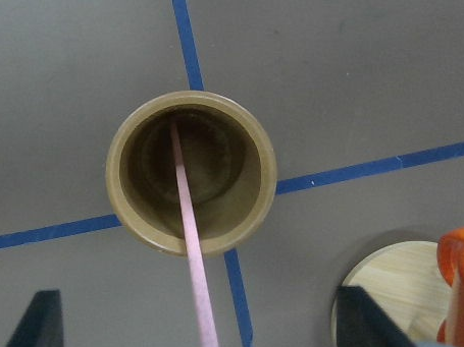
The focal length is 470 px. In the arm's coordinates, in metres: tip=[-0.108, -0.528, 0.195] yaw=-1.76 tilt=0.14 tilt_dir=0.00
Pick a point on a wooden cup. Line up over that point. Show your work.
Wooden cup: at (118, 181)
Spot straight below the gripper: (192, 269)
Error right in the picture ≈ -0.035 m
Error up in the picture ≈ 0.037 m
Picture right, in the arm's axes = (cos(yaw), sin(yaw)) = (cos(-1.76), sin(-1.76)) = (-0.188, -0.982)
Picture up, in the arm's axes = (-sin(yaw), cos(yaw)) = (0.982, -0.188)
Move = error right * picture right + error up * picture up = -0.035 * (-0.188, -0.982) + 0.037 * (0.982, -0.188) = (0.043, 0.027) m
Goal = tip + move = (-0.108, -0.528) + (0.043, 0.027) = (-0.065, -0.501) m
Length of the move = sqrt(0.043^2 + 0.027^2) = 0.051 m
Lined up already (within 0.02 m)? 0.051 >= 0.02, so no
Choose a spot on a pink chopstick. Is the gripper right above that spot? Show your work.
Pink chopstick: at (192, 263)
Spot straight below the gripper: (192, 269)
Error right in the picture ≈ 0.000 m
Error up in the picture ≈ 0.001 m
Picture right, in the arm's axes = (cos(yaw), sin(yaw)) = (cos(-1.76), sin(-1.76)) = (-0.188, -0.982)
Picture up, in the arm's axes = (-sin(yaw), cos(yaw)) = (0.982, -0.188)
Move = error right * picture right + error up * picture up = 0.000 * (-0.188, -0.982) + 0.001 * (0.982, -0.188) = (0.001, 0.000) m
Goal = tip + move = (-0.108, -0.528) + (0.001, 0.000) = (-0.107, -0.528) m
Length of the move = sqrt(0.001^2 + 0.000^2) = 0.001 m
Lined up (within 0.02 m)? 0.001 < 0.02, so yes
